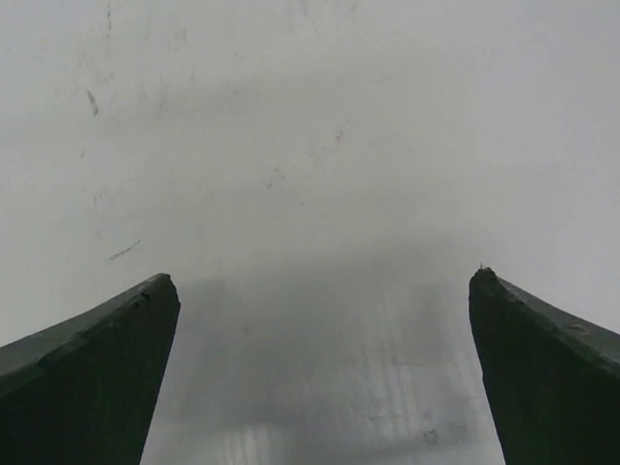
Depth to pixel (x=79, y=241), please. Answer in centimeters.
18.4 cm.

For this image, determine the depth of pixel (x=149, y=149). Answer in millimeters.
192 mm.

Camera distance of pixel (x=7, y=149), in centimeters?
19.3 cm.

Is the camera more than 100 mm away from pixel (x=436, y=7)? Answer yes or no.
Yes.

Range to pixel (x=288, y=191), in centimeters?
18.6 cm.

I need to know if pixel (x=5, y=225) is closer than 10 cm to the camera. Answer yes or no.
No.

